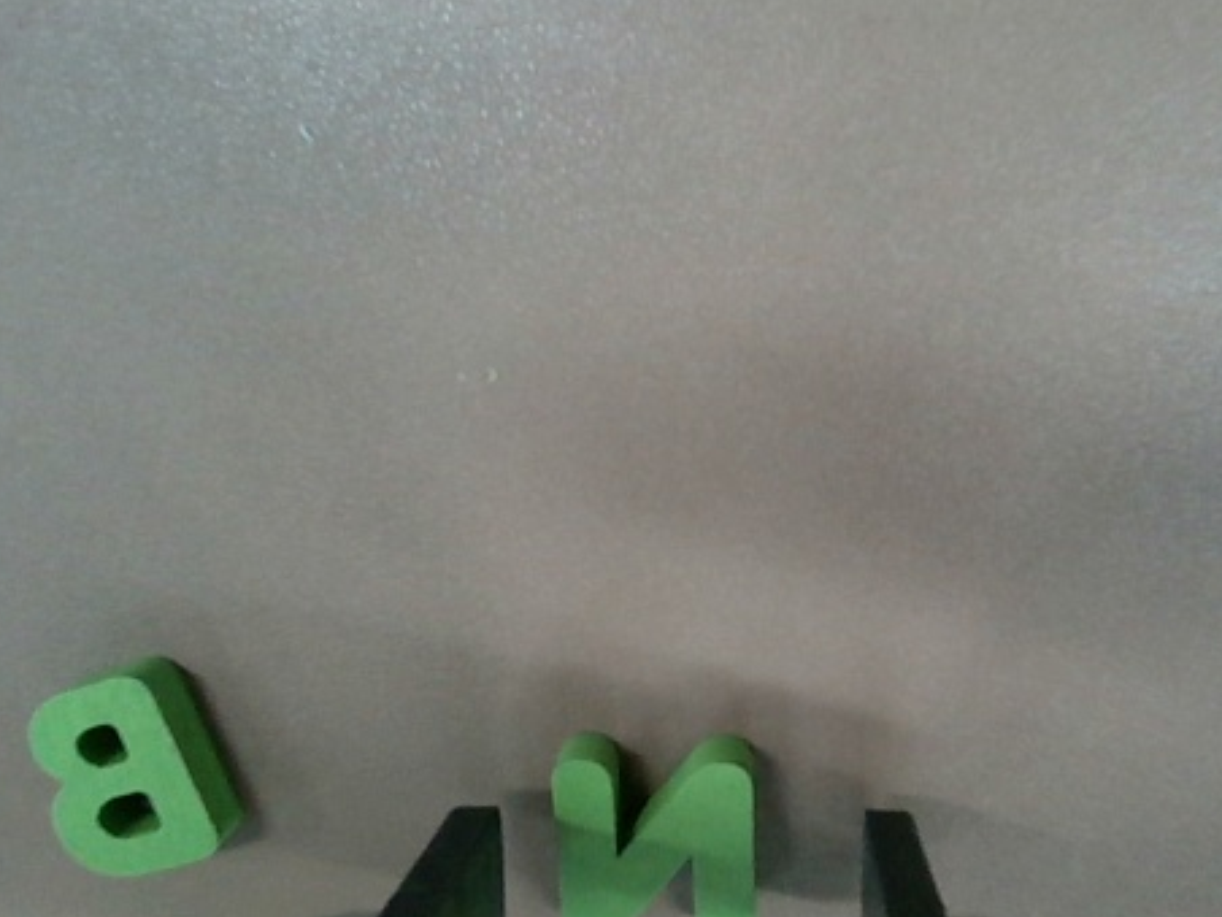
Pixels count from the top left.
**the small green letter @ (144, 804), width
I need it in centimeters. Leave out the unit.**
2.5

